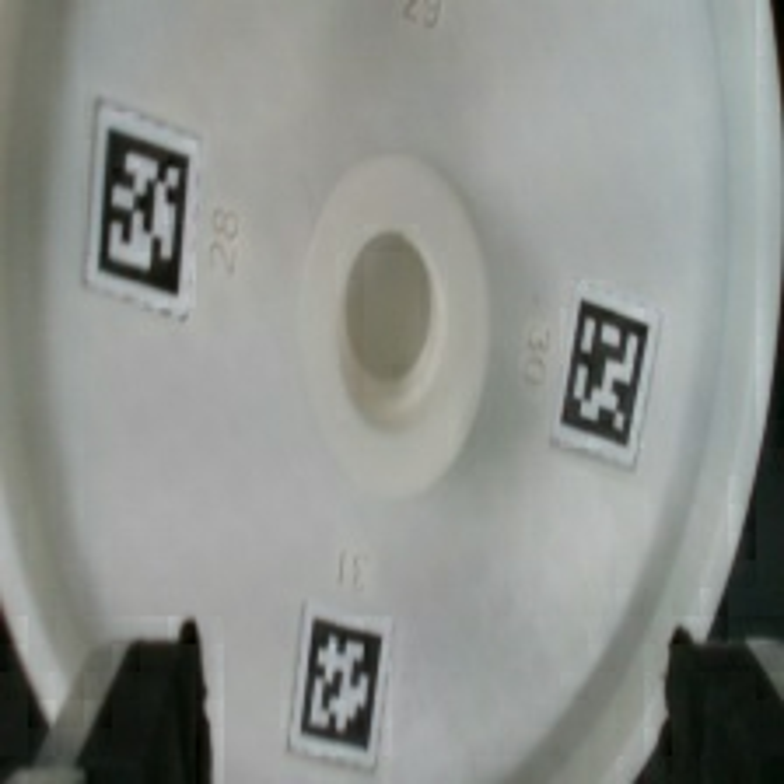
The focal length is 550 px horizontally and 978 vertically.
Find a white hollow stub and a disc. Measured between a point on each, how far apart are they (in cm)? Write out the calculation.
White hollow stub: pixel (397, 288), depth ~ 14.2 cm
Disc: pixel (414, 358), depth ~ 14.5 cm
Offset in the image plane ~ 1.1 cm
Depth offset = 14.5 - 14.2 = 0.3 cm
Straight-line distance = sqrt(offset in the image plane**2 + depth offset**2) = sqrt(1.1**2 + 0.3**2) = 1.1 cm
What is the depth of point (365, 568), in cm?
15.6
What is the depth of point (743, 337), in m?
0.147
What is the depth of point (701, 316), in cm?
15.4
